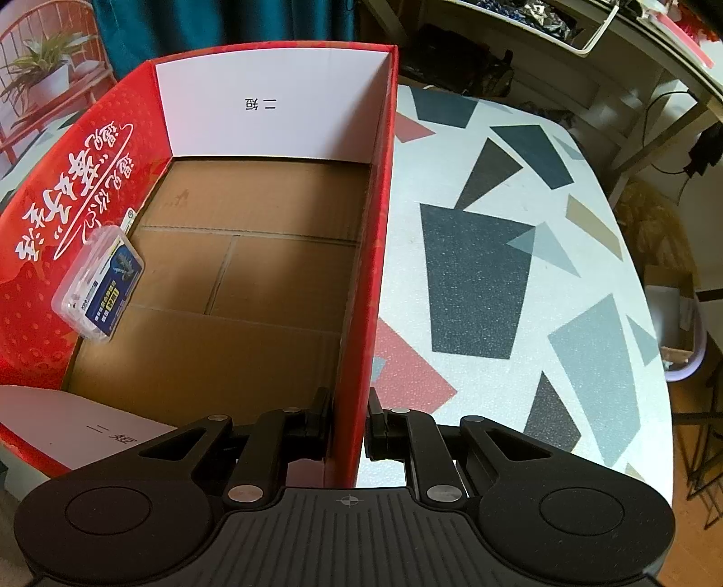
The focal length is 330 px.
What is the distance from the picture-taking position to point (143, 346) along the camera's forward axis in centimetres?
20.0

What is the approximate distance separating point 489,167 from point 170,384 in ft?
1.18

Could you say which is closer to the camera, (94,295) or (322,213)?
(94,295)

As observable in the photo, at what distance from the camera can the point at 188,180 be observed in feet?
0.90

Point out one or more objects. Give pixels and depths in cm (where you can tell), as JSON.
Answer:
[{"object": "patterned table", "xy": [520, 280], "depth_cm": 24.7}, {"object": "small clear plastic case", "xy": [102, 282]}, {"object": "red box", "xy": [366, 289]}]

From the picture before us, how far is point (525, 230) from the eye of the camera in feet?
0.90

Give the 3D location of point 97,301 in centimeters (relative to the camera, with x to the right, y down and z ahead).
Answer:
(-16.8, -0.8, 17.7)

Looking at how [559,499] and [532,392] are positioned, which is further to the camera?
[532,392]

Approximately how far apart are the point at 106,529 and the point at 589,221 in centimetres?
42.6

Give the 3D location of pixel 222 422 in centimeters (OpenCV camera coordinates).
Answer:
(-3.4, 3.0, 8.2)

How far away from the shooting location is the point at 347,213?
0.26 meters

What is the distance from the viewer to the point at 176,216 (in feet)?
0.83

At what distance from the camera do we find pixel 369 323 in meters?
0.09

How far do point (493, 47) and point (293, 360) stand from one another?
3.780 ft

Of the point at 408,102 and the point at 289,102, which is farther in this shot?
the point at 408,102

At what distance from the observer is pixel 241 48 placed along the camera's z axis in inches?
7.72

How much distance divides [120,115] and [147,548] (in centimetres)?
28.1

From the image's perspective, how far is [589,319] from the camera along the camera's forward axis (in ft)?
0.77
